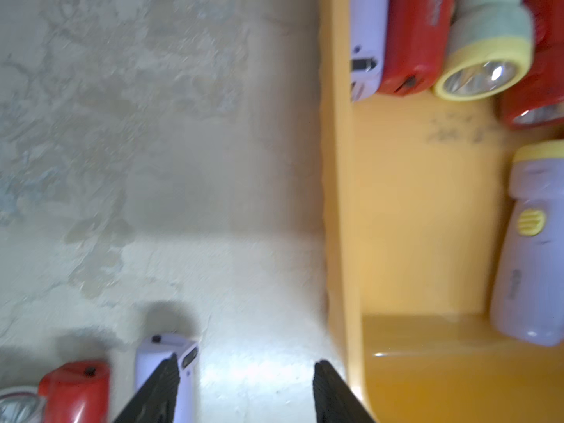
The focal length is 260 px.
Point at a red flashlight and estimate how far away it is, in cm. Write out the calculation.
Location: (417, 18)
Opposite edges: (385, 42), (444, 50)
Apparent span = √((444 − 385)² + (50 − 42)²) = 60 px
Physical span ≈ 3.4 cm
Depth = focal length × physical span ÷ apparent span = 260 × 3.4 ÷ 60 = 14.7 cm
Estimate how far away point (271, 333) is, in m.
0.191
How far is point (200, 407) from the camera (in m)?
0.190
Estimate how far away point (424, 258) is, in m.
0.194
